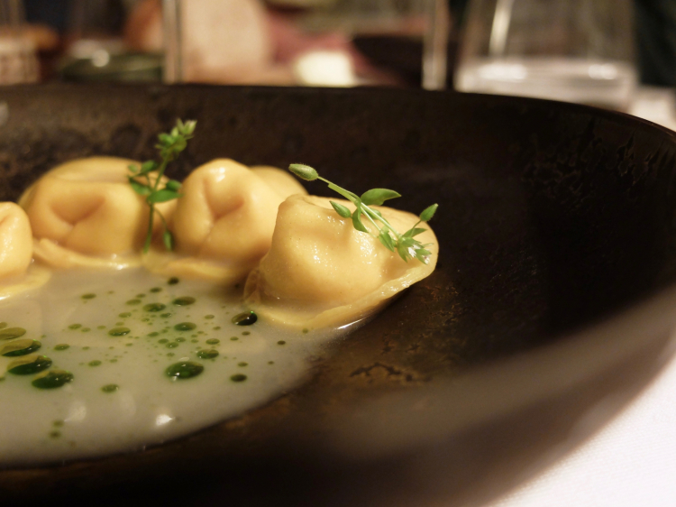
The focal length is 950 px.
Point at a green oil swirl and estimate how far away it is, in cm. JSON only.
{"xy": [29, 364], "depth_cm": 20.7}
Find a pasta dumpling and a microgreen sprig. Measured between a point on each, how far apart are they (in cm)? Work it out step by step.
Pasta dumpling: at (331, 266), depth ≈ 22.5 cm
Microgreen sprig: at (375, 216), depth ≈ 22.4 cm
Offset across the image ≈ 1.6 cm
Depth offset = 22.5 − 22.4 = 0.1 cm
Straight-line distance = √(offset across the image² + depth offset²) = √(1.6² + 0.1²) = 1.6 cm
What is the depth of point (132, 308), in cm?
23.5
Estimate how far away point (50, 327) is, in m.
0.226
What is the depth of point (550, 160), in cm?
25.2
